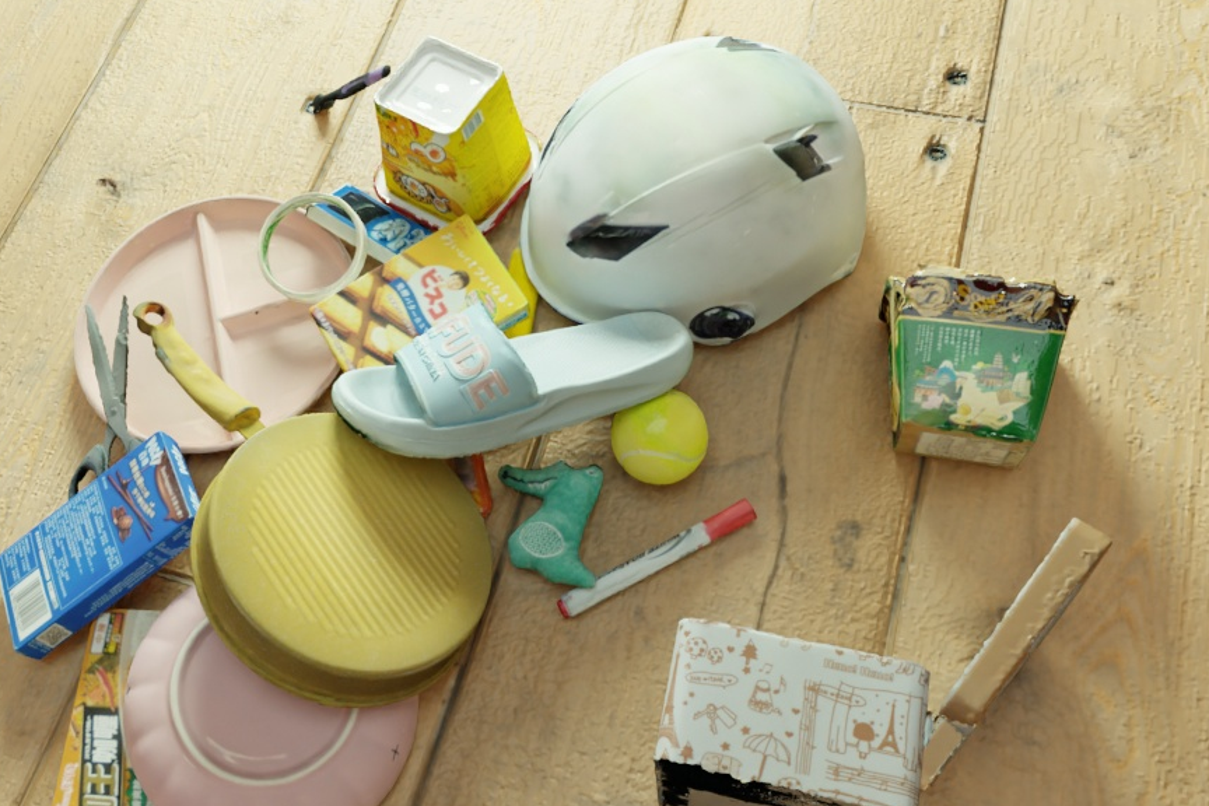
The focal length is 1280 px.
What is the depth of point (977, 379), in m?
0.787
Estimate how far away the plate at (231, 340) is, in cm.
100.2
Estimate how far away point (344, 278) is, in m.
0.977
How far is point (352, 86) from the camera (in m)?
1.024
